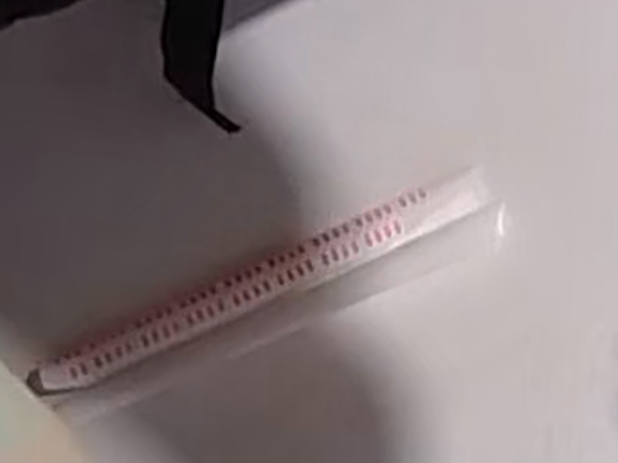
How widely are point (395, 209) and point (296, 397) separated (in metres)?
0.097

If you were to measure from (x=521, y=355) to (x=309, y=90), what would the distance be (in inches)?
6.25

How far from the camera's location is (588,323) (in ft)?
1.783

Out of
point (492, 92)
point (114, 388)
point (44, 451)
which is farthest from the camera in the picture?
point (492, 92)

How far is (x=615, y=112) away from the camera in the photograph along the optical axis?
575 mm

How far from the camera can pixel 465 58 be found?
0.580 metres

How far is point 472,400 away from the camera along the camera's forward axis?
53.9cm

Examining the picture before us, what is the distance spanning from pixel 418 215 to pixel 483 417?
0.096m

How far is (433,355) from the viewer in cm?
54.0

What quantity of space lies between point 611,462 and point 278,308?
16.2 cm

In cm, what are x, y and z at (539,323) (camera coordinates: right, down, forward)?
(10.5, 4.2, 54.4)

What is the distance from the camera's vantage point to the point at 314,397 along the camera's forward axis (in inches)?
20.98

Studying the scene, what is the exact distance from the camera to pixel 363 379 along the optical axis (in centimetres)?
53.7

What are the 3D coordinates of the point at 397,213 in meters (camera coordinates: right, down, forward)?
(0.041, -0.008, 0.550)

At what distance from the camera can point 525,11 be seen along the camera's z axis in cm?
59.6

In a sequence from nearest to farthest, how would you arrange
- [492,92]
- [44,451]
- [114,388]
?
[44,451] → [114,388] → [492,92]

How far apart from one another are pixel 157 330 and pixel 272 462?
77 mm

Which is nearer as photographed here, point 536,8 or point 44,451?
point 44,451

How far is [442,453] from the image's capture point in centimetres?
53.4

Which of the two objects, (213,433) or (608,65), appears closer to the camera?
(213,433)

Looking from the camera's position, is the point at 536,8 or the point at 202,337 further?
the point at 536,8

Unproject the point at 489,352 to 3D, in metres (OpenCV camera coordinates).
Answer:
(0.082, 0.055, 0.542)

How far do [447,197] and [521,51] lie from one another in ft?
0.292
